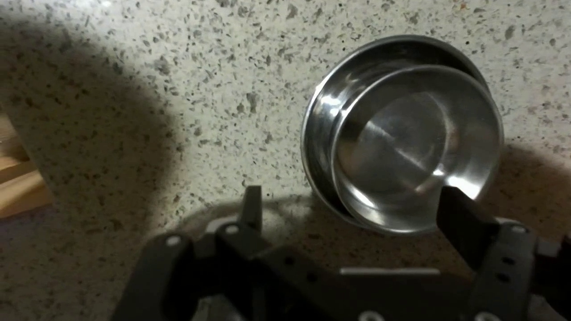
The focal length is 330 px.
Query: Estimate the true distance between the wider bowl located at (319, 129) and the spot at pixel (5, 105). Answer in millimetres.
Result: 207 millimetres.
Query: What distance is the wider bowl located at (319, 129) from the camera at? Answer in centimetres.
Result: 22.5 centimetres.
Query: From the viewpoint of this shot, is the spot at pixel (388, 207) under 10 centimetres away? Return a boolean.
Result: False
